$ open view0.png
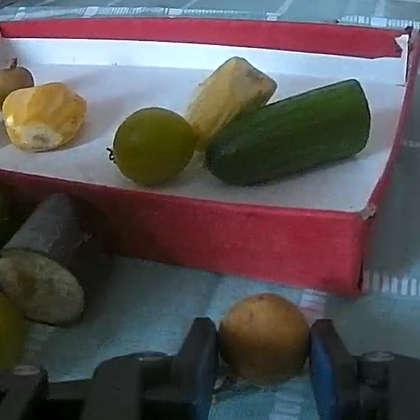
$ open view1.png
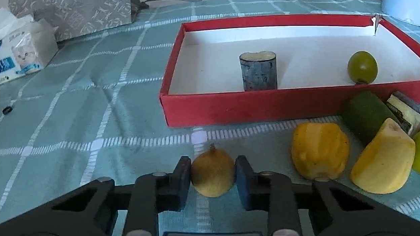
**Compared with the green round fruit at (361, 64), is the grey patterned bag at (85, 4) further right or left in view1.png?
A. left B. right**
A.

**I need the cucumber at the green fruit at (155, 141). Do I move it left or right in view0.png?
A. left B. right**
A.

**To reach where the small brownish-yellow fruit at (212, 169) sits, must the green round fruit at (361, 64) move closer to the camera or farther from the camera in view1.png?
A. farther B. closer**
B.

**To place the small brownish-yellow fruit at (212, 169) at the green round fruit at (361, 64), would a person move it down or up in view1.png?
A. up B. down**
A.

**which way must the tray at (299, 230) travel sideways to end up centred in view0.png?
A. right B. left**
B.

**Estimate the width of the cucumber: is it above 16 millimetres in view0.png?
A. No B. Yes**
B.

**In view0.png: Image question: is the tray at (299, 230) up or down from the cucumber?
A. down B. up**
A.

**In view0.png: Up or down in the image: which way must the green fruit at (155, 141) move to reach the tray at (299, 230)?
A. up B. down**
B.

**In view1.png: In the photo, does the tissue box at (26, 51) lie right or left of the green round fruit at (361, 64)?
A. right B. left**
B.

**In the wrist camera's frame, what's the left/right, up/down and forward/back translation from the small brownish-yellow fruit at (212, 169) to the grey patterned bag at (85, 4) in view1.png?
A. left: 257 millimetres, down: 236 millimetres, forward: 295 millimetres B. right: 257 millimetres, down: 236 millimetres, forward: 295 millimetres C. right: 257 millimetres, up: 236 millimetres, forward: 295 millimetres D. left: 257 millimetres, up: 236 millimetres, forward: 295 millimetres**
D.

